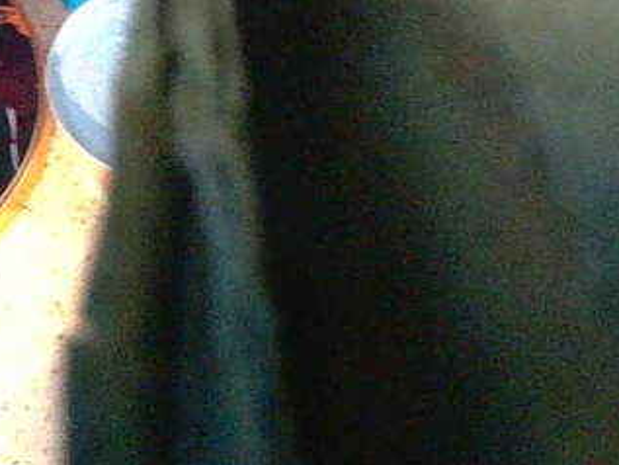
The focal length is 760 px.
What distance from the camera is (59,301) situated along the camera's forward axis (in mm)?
303

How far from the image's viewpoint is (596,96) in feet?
0.665

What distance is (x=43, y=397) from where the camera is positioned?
294 millimetres

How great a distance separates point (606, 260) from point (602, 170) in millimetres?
24

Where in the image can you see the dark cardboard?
[567,239]

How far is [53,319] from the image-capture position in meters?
0.301

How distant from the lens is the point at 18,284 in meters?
0.302

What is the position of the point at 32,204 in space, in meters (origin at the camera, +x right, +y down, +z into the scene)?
(-0.113, -0.012, 0.310)

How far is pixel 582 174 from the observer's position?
0.660ft

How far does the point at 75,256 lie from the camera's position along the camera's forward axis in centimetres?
30.8

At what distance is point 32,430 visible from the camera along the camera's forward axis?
0.952ft

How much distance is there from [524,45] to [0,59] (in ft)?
0.675

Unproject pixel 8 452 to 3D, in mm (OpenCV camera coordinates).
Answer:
(-113, 83, 287)
